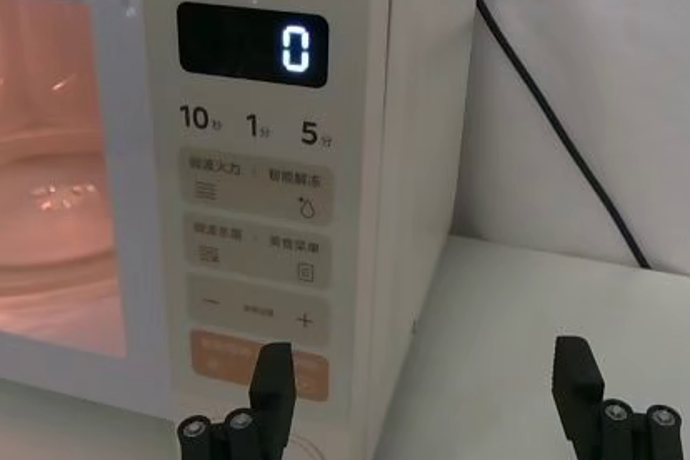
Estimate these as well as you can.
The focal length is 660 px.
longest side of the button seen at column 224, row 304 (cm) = 5.7
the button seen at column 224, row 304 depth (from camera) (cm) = 25.5
